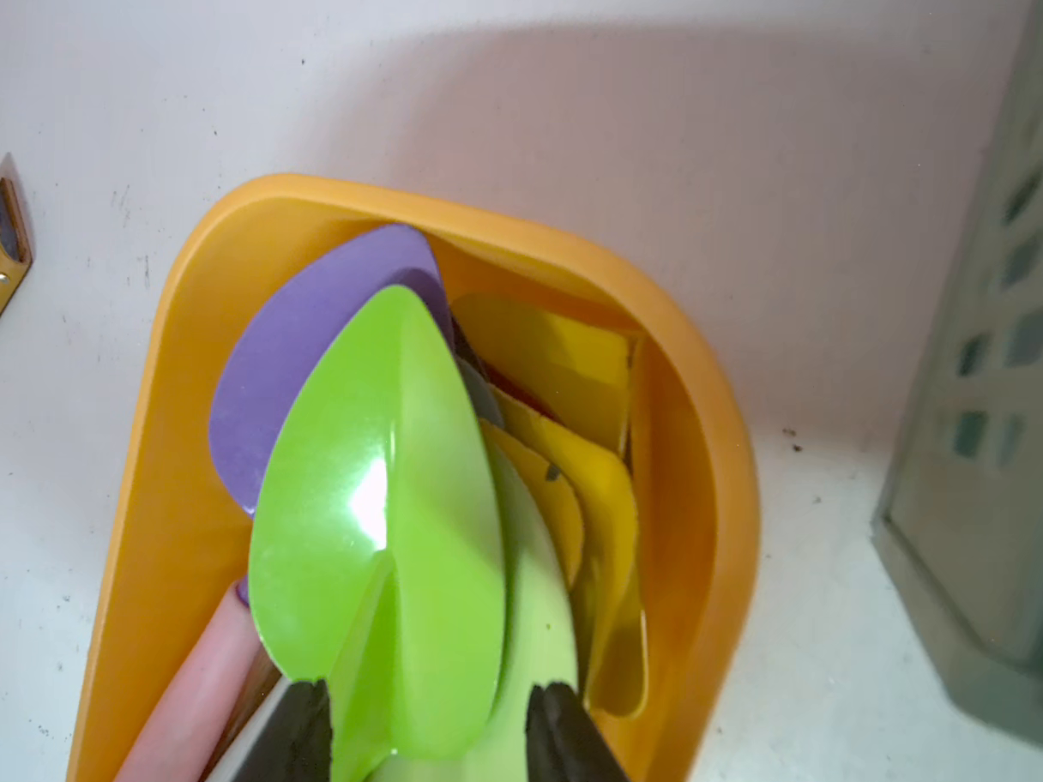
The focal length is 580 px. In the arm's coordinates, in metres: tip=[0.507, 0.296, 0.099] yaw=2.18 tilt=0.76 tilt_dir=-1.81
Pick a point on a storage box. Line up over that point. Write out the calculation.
Storage box: at (726, 482)
Where the gripper would land: (497, 676)
Error right in the picture ≈ 0.042 m
Error up in the picture ≈ 0.037 m
Picture right, in the arm's axes = (cos(yaw), sin(yaw)) = (cos(2.18), sin(2.18)) = (-0.572, 0.820)
Picture up, in the arm's axes = (-sin(yaw), cos(yaw)) = (-0.820, -0.572)
Move = error right · picture right + error up · picture up = 0.042 · (-0.572, 0.820) + 0.037 · (-0.820, -0.572) = (-0.054, 0.013) m
Goal = tip + move = (0.507, 0.296) + (-0.054, 0.013) = (0.453, 0.309) m
Length of the move = √((-0.054)² + 0.013²) = 0.056 m
Lined up before moving (within 0.02 m)? 0.056 ≥ 0.02, so no
